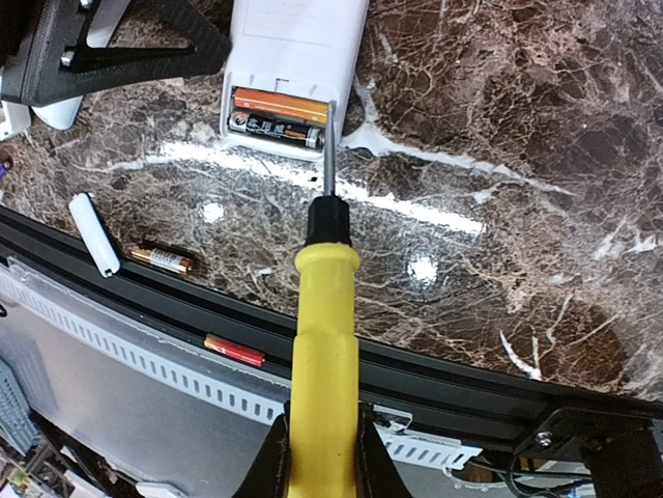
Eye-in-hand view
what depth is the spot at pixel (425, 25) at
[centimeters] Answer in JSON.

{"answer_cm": 12.2}

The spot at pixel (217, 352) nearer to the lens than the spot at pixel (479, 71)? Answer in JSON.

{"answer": false}

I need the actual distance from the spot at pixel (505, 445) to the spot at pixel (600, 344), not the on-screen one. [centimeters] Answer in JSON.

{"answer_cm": 11.8}

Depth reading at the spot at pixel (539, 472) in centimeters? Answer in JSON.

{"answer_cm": 23.3}

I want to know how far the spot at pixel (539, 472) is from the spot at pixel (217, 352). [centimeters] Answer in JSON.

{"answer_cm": 29.9}

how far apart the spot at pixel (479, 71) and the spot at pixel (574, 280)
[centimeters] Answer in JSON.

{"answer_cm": 11.9}

